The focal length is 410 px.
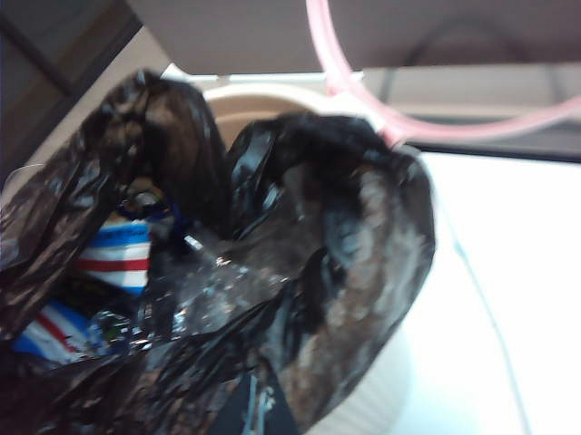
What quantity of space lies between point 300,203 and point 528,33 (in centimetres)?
42.8

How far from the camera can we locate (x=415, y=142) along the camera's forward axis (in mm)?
552

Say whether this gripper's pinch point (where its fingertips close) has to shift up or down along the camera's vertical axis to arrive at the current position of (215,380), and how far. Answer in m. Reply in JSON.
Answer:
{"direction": "down", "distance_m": 0.024}

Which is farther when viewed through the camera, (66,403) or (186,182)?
(186,182)

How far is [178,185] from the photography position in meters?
0.20

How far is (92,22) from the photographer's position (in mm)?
2783

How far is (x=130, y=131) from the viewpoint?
18.3 cm

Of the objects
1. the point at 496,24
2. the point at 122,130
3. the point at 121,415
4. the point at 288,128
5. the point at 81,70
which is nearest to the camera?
the point at 121,415

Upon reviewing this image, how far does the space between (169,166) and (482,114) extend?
471 millimetres

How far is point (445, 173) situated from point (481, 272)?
0.457 ft

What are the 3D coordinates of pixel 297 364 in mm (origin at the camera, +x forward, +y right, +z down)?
(159, 1, 57)

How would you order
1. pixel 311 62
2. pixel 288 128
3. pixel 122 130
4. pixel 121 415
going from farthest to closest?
pixel 311 62
pixel 288 128
pixel 122 130
pixel 121 415

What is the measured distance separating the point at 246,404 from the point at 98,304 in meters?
0.18

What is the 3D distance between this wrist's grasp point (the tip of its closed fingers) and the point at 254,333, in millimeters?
72

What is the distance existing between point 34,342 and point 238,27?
1.946 feet

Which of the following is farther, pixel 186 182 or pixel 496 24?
pixel 496 24

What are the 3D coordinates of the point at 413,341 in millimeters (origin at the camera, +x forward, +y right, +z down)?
(405, 115, 122)

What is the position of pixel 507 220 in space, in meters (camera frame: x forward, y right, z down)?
(0.441, 0.225, 0.005)

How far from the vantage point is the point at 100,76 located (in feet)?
8.94

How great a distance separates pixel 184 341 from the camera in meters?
0.17

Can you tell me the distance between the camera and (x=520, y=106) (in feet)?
1.71

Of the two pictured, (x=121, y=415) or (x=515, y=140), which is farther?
(x=515, y=140)

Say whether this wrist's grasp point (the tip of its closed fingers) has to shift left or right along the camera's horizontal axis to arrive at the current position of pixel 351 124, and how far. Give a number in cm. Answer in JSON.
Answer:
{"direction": "right", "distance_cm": 3.6}

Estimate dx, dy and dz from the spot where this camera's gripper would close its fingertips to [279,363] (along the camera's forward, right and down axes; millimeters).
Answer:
(62, 3, 19)

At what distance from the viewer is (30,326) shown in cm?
20.6

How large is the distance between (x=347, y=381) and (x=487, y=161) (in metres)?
0.41

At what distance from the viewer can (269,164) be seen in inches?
8.37
